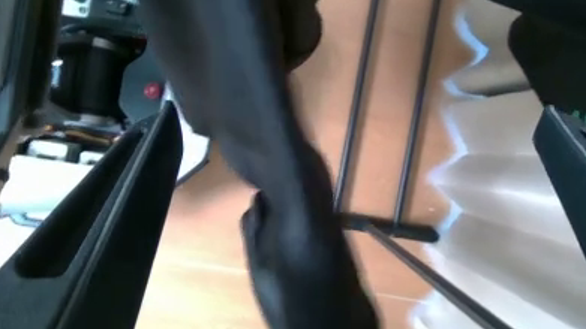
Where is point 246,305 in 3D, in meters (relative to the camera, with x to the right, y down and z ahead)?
(-0.116, 0.360, 1.250)

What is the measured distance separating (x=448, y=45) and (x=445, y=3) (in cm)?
10.5

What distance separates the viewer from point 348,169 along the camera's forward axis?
3.974 feet

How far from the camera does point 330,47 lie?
1186 mm

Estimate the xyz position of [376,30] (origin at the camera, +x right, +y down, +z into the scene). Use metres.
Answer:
(0.210, -0.334, 1.180)

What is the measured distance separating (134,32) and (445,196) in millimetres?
822

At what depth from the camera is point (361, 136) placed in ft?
3.95

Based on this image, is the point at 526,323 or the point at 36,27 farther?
the point at 526,323

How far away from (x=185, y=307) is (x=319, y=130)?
56.0 centimetres

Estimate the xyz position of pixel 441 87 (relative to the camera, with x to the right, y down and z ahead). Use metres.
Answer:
(0.378, -0.196, 1.197)

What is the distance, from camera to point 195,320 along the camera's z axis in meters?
1.25

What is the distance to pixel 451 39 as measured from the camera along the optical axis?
1193 mm

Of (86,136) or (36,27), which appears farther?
(86,136)

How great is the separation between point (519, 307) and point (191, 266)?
0.76 metres

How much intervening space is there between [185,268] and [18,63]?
925 mm

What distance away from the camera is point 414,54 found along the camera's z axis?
1188 millimetres

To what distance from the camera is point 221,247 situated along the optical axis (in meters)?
1.23

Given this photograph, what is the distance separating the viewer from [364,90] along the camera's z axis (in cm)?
119.2

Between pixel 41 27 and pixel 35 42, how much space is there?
21 mm

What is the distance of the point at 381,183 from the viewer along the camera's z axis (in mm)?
1215
